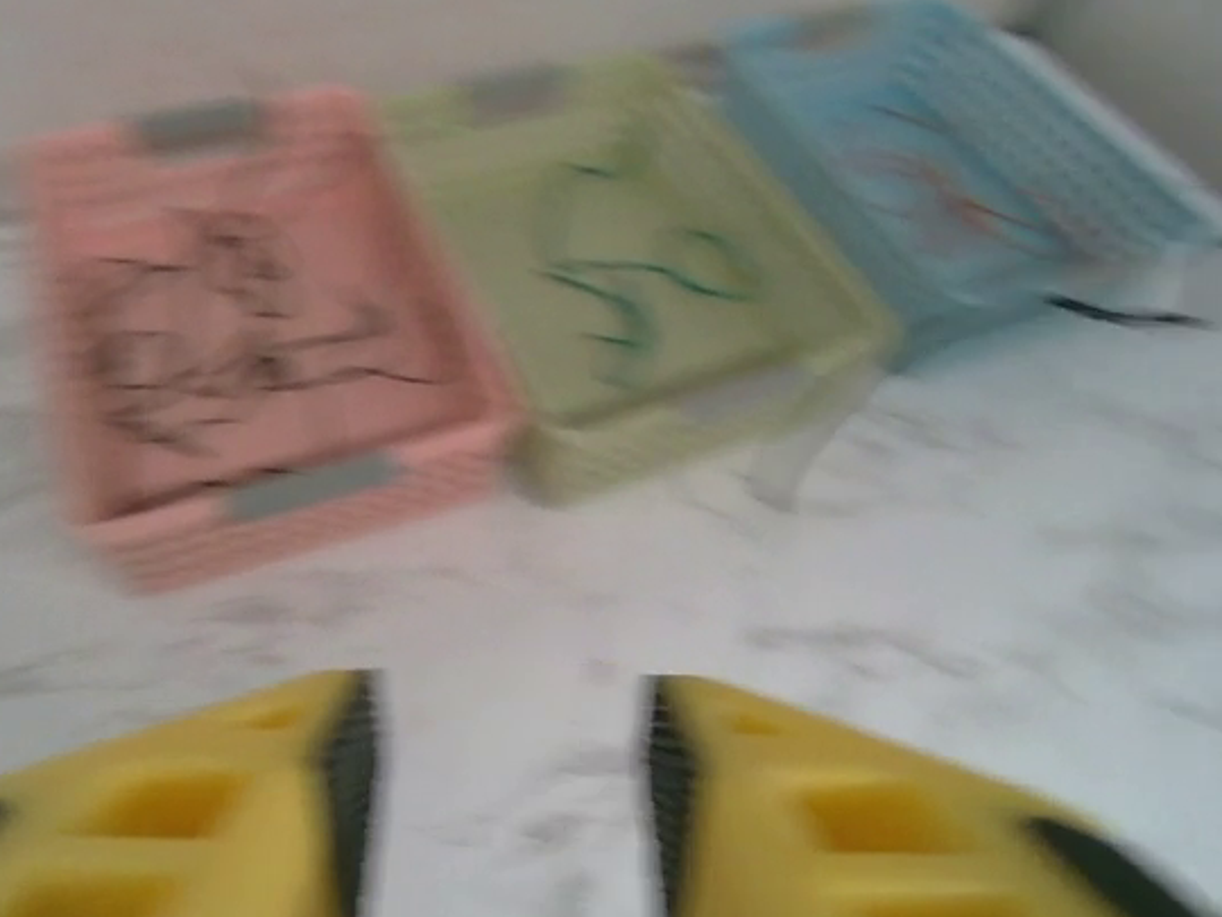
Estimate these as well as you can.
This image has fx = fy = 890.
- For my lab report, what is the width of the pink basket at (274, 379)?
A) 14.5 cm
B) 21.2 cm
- B
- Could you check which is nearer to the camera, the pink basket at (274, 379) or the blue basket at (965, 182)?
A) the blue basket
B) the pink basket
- B
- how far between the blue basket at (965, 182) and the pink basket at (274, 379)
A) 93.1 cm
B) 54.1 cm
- B
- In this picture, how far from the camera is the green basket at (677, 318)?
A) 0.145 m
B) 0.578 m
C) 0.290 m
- B
